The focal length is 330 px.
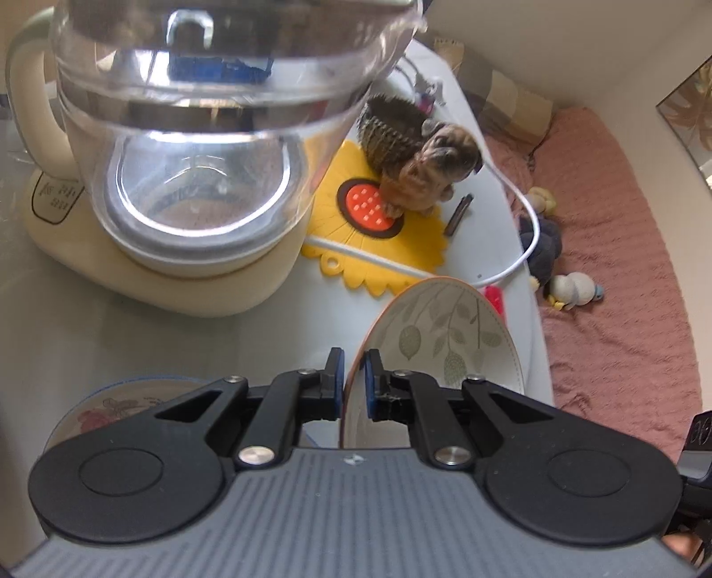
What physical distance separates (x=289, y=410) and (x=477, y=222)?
1.217ft

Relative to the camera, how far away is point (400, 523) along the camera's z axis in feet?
0.138

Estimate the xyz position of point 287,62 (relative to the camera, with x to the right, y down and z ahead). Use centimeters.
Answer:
(-2.0, -6.4, 8.2)

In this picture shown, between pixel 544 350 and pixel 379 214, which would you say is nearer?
pixel 379 214

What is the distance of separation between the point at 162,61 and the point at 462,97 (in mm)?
681

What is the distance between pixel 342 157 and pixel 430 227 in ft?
0.391

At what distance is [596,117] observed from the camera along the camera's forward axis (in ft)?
4.046

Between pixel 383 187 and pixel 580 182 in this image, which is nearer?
pixel 383 187

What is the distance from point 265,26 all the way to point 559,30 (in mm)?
1737

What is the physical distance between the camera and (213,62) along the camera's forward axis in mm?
71

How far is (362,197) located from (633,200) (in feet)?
4.675

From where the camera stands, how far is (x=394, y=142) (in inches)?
11.40

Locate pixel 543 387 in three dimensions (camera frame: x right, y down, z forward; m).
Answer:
(0.238, 0.135, 0.361)

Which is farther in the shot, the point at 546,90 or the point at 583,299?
the point at 546,90

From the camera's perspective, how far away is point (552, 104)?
4.360 feet

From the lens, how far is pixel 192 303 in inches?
7.52

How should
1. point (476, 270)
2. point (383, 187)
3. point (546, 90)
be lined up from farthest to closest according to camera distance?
point (546, 90) > point (476, 270) > point (383, 187)

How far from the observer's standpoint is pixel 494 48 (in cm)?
116.9

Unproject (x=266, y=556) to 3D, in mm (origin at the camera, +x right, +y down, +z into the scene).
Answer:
(-13, 39, 34)

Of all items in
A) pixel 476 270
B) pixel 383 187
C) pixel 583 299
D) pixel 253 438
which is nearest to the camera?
pixel 253 438

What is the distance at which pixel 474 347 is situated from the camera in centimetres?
22.8

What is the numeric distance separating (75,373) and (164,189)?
141 millimetres

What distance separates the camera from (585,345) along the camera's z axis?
105.1 cm
